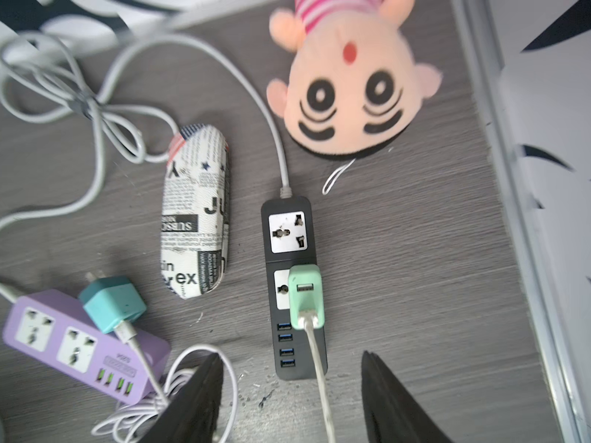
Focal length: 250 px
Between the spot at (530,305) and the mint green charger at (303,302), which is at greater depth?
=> the spot at (530,305)
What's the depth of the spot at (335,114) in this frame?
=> 19.2 centimeters
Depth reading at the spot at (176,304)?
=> 27.1 centimeters
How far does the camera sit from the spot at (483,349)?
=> 24.2 centimeters
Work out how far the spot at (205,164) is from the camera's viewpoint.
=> 24.0 centimeters
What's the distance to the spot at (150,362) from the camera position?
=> 23.9 centimeters
